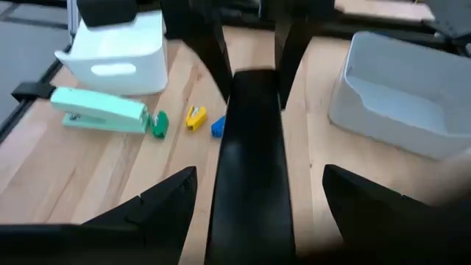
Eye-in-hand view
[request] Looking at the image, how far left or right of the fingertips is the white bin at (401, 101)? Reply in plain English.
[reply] From here, 0.266 metres to the right.
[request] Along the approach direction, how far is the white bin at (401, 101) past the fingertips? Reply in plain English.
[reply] Estimated 0.297 metres.
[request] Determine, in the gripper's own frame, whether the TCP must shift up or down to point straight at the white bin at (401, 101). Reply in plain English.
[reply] Move the gripper down.
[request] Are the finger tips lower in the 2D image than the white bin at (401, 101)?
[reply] Yes.
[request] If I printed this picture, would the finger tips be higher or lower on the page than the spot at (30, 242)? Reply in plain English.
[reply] In the picture, the finger tips appear higher than the spot at (30, 242).
